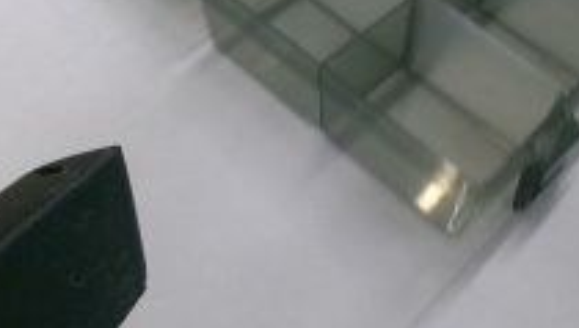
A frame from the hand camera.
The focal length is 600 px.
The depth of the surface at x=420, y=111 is 23.0 centimetres.
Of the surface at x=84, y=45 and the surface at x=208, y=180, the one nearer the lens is the surface at x=208, y=180.
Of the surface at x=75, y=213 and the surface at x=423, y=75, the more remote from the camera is the surface at x=423, y=75.
